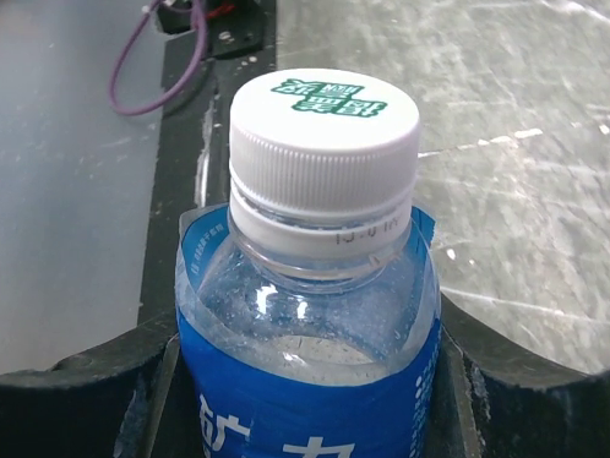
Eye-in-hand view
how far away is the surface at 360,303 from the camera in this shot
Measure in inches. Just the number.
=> 3.0
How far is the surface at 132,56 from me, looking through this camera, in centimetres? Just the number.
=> 54.0
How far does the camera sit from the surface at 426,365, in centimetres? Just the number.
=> 8.6
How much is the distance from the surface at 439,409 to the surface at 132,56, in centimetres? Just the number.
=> 54.8
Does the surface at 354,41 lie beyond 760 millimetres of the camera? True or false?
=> false
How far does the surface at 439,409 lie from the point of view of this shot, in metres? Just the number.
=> 0.088
